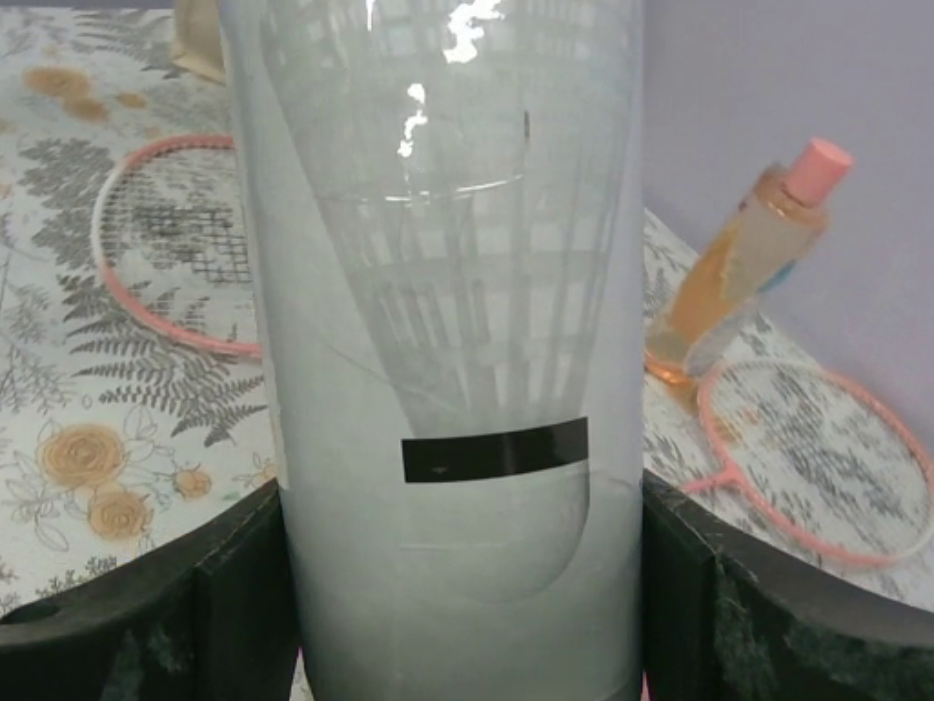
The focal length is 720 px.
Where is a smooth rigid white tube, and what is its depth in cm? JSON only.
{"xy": [436, 104], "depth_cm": 8.2}
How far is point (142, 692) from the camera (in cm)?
7.2
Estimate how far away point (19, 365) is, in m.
0.393
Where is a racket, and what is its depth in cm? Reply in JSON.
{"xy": [812, 450], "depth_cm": 58.1}
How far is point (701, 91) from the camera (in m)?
0.679
